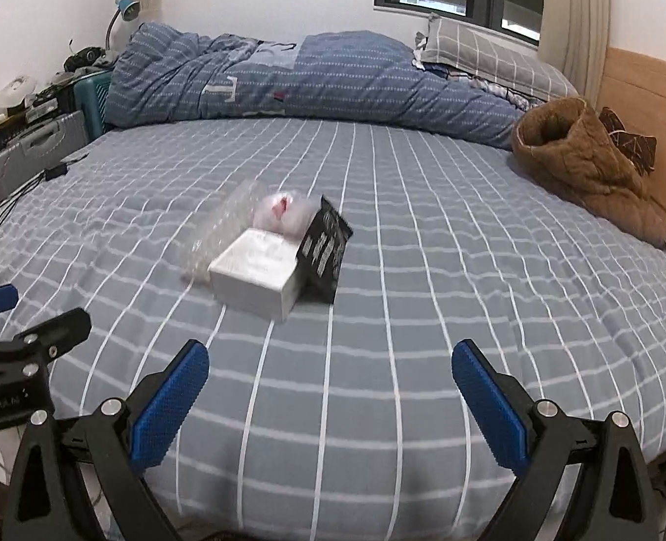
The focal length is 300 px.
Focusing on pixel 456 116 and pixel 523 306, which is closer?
pixel 523 306

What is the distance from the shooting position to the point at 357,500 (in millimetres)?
147

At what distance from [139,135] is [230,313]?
0.842 m

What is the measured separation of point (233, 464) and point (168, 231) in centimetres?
28.5

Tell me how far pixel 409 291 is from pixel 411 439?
147 mm

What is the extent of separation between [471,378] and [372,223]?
301 mm

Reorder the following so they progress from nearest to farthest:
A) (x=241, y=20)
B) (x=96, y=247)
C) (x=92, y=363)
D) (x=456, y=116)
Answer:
(x=92, y=363) < (x=96, y=247) < (x=456, y=116) < (x=241, y=20)

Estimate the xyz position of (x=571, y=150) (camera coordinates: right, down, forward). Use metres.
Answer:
(0.517, -0.254, 0.466)

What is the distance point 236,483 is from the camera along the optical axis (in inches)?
5.92

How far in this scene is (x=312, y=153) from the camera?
607 millimetres

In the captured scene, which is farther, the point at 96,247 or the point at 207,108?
the point at 207,108

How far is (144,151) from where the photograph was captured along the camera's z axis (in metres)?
0.620

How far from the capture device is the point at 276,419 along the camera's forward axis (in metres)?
0.177

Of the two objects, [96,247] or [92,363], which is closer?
[92,363]

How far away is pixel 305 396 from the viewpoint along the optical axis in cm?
19.0

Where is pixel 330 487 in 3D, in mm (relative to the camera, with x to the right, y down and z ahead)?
(-2, 132, 151)

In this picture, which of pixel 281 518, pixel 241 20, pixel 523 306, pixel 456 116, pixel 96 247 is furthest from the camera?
pixel 241 20

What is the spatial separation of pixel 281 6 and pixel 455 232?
3.877 ft

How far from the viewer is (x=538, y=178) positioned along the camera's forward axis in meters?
0.578

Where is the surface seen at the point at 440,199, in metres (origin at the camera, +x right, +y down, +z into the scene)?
(0.170, -0.111, 0.449)

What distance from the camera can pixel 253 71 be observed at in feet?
2.478

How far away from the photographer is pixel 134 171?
19.82 inches

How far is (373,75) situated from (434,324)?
78.2 centimetres
